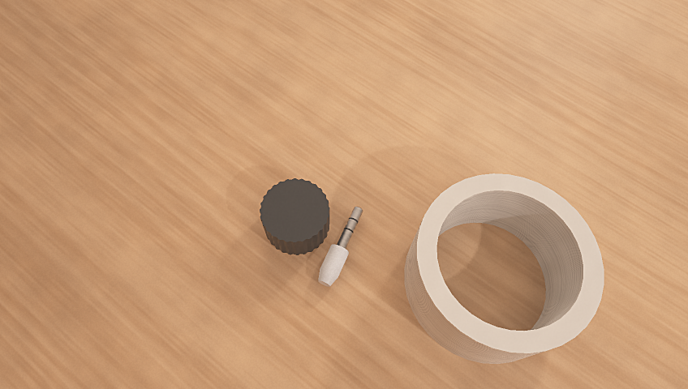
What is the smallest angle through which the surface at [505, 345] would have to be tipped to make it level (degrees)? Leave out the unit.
1
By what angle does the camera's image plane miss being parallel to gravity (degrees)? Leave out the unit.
65
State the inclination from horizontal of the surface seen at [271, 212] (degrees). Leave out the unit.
0
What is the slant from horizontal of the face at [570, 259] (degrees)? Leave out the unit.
90
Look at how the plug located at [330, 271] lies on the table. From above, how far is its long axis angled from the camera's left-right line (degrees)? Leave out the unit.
66
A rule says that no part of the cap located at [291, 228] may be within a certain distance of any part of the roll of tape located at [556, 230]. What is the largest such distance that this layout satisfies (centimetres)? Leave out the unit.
5.1
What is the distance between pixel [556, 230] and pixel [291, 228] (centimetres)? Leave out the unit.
15.0
